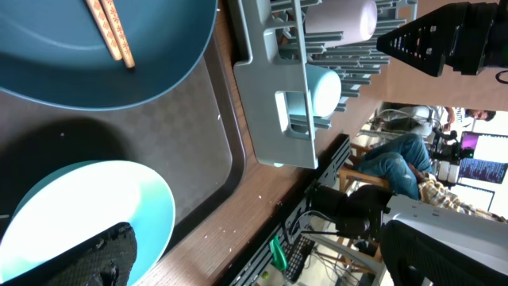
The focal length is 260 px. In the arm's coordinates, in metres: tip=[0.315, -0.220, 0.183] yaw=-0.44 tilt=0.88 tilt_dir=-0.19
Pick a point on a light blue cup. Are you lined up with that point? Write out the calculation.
Light blue cup: at (48, 213)
Where the gripper would land if lowered straight down: (81, 144)
Gap right in the picture ≈ -0.031 m
Gap up in the picture ≈ -0.050 m
Picture right, in the arm's axes = (cos(yaw), sin(yaw)) = (cos(-0.44), sin(-0.44)) = (0.905, -0.426)
Picture up, in the arm's axes = (-sin(yaw), cos(yaw)) = (0.426, 0.905)
Move = gap right · picture right + gap up · picture up = -0.031 · (0.905, -0.426) + (-0.050) · (0.426, 0.905) = (-0.049, -0.032) m
Goal = tip + move = (0.315, -0.220) + (-0.049, -0.032) = (0.266, -0.252) m
Distance to move = √((-0.049)² + (-0.032)²) = 0.059 m
Lined up (within 0.02 m)? 0.059 ≥ 0.02, so no
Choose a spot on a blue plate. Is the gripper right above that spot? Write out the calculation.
Blue plate: at (60, 71)
Where the gripper would land if lowered straight down: (81, 144)
Gap right in the picture ≈ -0.008 m
Gap up in the picture ≈ 0.058 m
Picture right, in the arm's axes = (cos(yaw), sin(yaw)) = (cos(-0.44), sin(-0.44)) = (0.905, -0.426)
Picture up, in the arm's axes = (-sin(yaw), cos(yaw)) = (0.426, 0.905)
Move = gap right · picture right + gap up · picture up = -0.008 · (0.905, -0.426) + 0.058 · (0.426, 0.905) = (0.017, 0.056) m
Goal = tip + move = (0.315, -0.220) + (0.017, 0.056) = (0.332, -0.164) m
Distance to move = √(0.017² + 0.056²) = 0.059 m
Lined up (within 0.02 m)? 0.059 ≥ 0.02, so no
